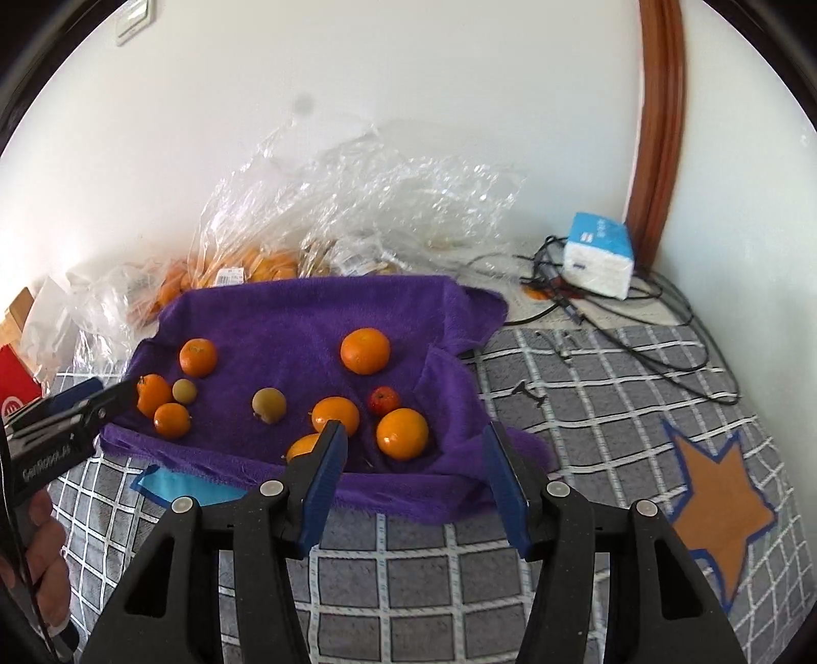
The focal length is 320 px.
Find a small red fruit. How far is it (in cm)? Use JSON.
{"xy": [384, 400], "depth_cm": 22.2}
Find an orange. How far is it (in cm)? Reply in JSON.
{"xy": [404, 429], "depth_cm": 19.5}
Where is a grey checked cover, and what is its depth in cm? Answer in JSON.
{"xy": [387, 589], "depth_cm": 14.5}
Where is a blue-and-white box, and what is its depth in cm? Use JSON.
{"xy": [597, 250], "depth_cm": 31.0}
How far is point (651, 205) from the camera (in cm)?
37.4
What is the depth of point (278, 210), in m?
0.36
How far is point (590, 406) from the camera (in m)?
0.23
